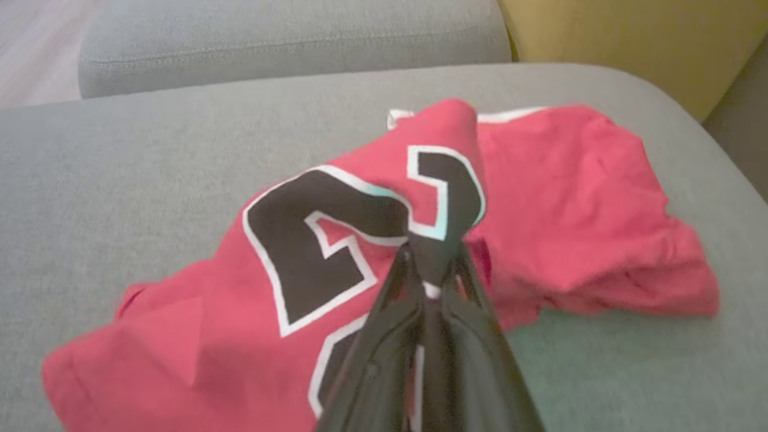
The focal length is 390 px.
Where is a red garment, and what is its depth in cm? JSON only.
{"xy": [185, 388], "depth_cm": 14.1}
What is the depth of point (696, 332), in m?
0.206
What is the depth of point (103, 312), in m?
0.195
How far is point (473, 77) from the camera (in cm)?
36.3
